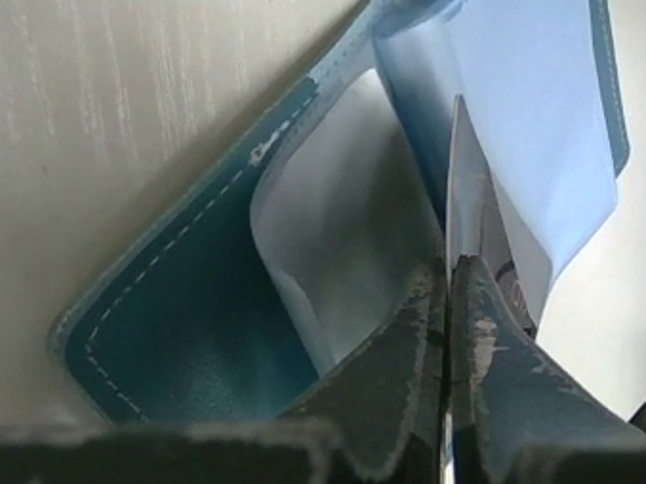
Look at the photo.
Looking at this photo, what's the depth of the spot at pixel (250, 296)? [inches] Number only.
5.6
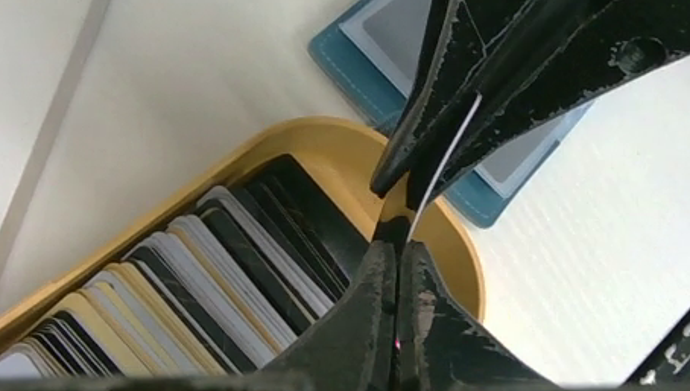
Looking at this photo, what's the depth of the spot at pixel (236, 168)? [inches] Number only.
8.5
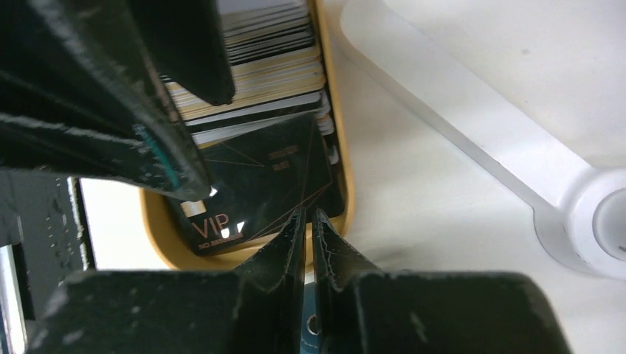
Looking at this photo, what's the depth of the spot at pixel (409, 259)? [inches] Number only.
7.3
